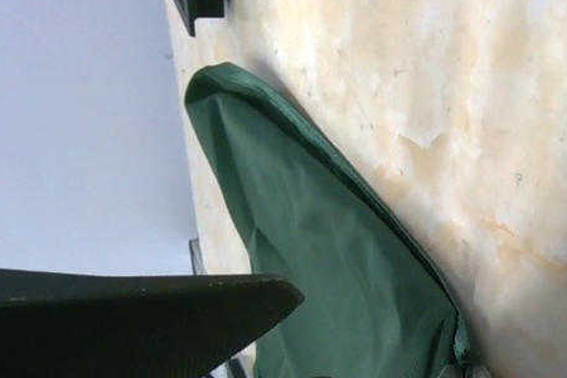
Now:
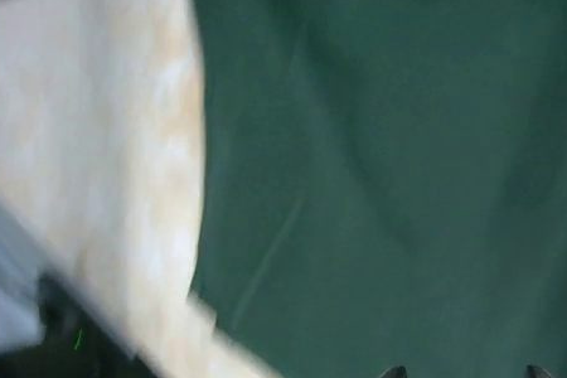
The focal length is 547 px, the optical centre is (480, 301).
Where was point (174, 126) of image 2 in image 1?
hidden
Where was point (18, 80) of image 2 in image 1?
[214, 195]
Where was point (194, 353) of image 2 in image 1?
out of view
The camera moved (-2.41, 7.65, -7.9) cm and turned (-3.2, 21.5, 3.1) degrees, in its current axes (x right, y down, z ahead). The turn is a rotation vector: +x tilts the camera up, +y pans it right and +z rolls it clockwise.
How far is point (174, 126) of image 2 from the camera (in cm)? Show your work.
Same point in image 1: hidden, so can't triangulate
Estimated depth ≈ 31.3 cm
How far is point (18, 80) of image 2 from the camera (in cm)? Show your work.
Same point in image 1: (214, 195)
Lens distortion: too large to triangulate
Estimated depth ≈ 41.9 cm
